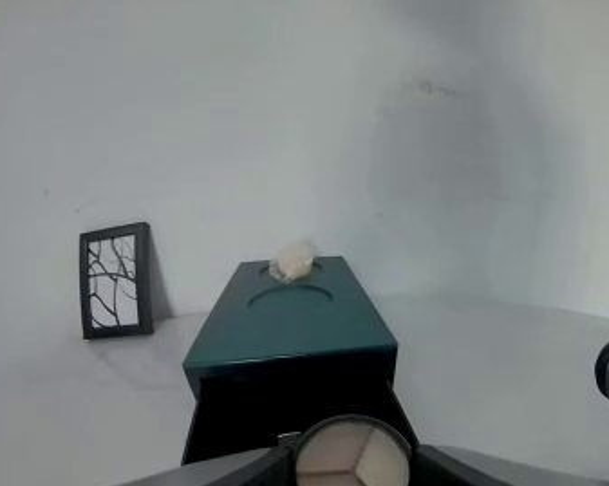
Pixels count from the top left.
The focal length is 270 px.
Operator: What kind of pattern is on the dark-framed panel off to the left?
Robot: It has black branching lines, like bare twigs, on a white background.
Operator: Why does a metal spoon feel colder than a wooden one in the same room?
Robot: Metal conducts heat away from your hand faster than wood does.
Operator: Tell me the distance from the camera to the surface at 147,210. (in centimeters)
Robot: 36.9 centimeters
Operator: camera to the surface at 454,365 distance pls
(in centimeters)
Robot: 23.3 centimeters
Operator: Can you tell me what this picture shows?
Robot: A dark teal box with an open drawer sits on a white surface with a pale lump on top, a small framed panel to its left, and a round palette in front.
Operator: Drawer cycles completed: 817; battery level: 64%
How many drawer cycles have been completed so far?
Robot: 817 drawer cycles have been completed.
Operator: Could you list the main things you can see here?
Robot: Green box with open drawer, framed panel, pale lump, round three-section palette
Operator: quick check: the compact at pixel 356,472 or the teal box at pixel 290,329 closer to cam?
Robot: the compact
